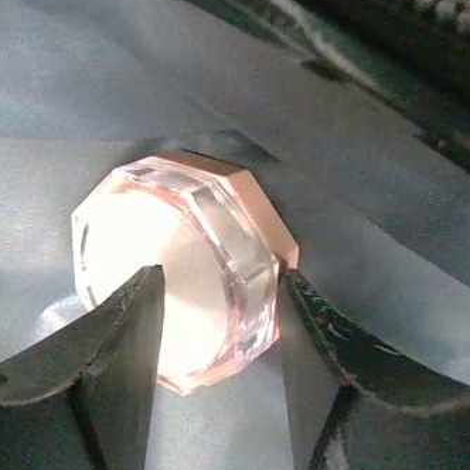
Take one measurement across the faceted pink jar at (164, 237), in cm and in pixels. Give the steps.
Physical size ≈ 6.6 cm
Edges: (105, 178), (271, 344)
Apparent size = √((271 − 105)² + (344 − 178)²) = 235 px
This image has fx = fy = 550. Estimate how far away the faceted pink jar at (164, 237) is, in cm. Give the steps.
Depth = focal length × physical size / apparent size = 550 × 6.6 / 235 = 15.4 cm
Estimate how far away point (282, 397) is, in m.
0.17
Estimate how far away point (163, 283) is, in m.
0.14
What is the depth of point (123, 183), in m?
0.15
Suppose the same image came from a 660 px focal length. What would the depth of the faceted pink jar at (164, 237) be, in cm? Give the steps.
Depth = focal length × physical size / apparent size = 660 × 6.6 / 235 = 18.5 cm
